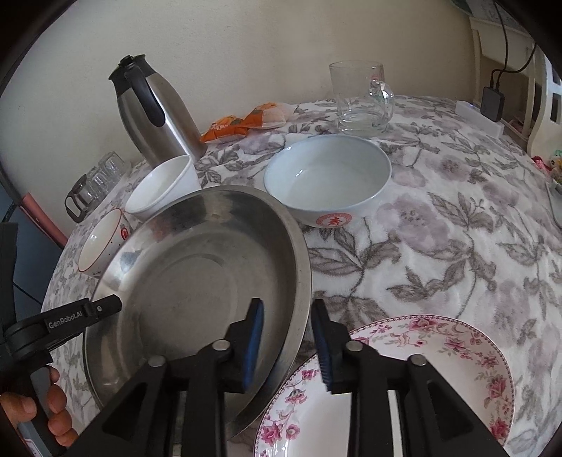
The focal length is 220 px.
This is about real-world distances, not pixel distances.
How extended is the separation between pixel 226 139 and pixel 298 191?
262 mm

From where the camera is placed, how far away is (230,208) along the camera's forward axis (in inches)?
7.64

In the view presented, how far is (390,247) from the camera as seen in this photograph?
173 millimetres

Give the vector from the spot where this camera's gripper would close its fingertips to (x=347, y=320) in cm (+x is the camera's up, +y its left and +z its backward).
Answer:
(-1.8, -4.6, -2.0)

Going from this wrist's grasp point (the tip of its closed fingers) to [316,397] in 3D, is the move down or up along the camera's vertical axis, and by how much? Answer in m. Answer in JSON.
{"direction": "down", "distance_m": 0.061}

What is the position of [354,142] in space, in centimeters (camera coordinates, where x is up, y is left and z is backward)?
(10.7, -7.1, -19.4)

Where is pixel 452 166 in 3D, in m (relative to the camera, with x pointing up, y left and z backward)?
(0.106, -0.218, -0.202)

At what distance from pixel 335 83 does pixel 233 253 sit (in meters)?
0.27

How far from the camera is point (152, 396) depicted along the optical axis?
0.05 metres

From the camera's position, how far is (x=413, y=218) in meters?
0.18

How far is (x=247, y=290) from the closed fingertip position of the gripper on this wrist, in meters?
0.04

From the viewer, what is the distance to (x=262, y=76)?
39.9cm

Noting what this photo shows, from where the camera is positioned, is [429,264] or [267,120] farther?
[267,120]

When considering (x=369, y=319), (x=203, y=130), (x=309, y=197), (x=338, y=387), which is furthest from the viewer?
(x=203, y=130)

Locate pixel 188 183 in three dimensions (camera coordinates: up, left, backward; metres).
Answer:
(0.081, 0.121, -0.243)

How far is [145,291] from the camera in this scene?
188 millimetres

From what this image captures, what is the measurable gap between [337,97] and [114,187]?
63.0 cm

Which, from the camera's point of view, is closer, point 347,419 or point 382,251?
point 347,419

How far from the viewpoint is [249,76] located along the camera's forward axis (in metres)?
0.40

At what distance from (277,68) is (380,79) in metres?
0.30

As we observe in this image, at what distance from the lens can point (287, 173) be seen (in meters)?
0.21

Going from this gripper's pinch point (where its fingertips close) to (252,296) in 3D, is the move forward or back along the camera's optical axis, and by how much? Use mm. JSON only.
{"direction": "forward", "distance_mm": 24}

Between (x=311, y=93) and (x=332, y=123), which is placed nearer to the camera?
(x=332, y=123)

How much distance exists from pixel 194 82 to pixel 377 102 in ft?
1.49

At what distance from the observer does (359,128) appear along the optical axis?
276 mm

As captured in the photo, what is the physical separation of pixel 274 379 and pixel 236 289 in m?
0.09

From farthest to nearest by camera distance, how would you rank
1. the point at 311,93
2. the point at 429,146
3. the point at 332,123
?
the point at 311,93
the point at 332,123
the point at 429,146
